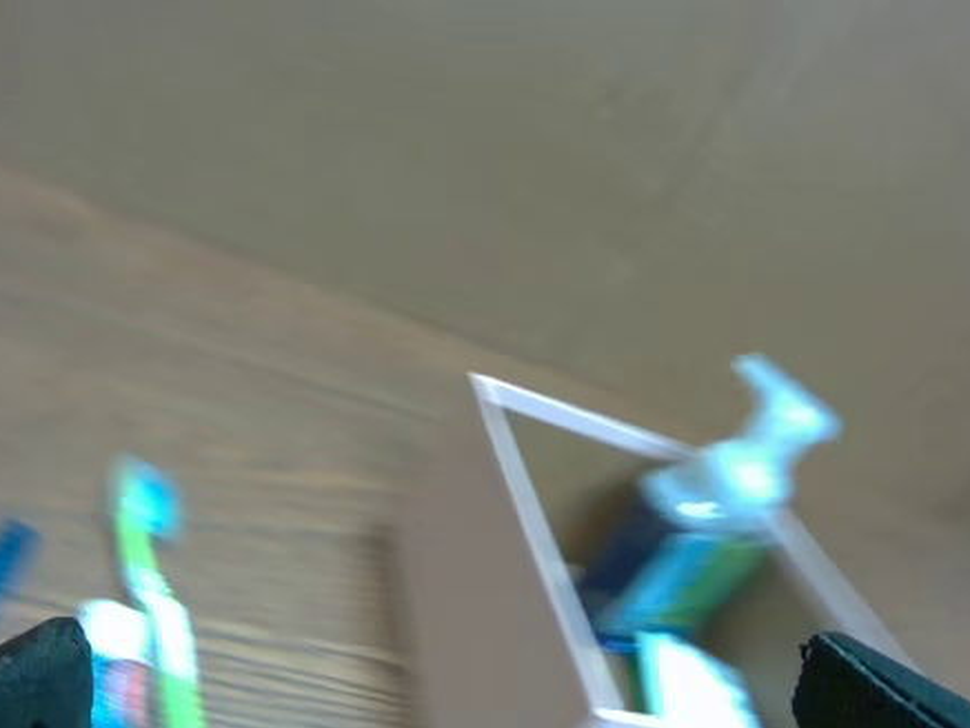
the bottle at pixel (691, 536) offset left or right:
0.119m to the right.
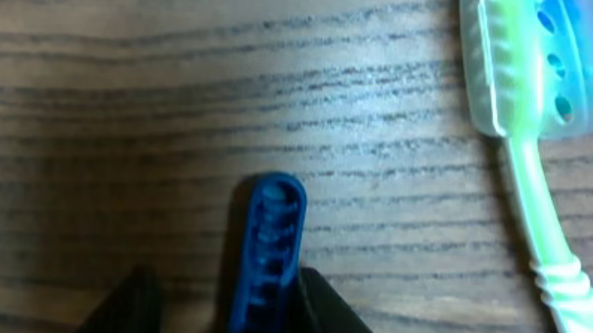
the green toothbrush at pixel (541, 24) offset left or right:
0.055m to the right.
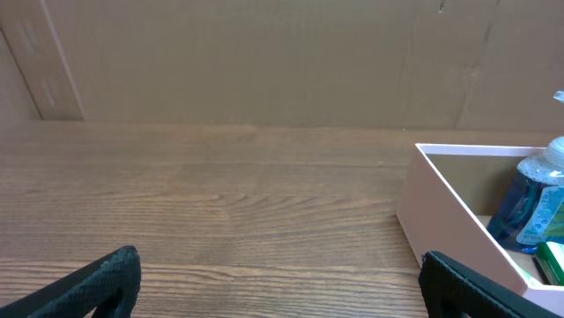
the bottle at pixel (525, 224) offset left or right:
0.255m to the right.
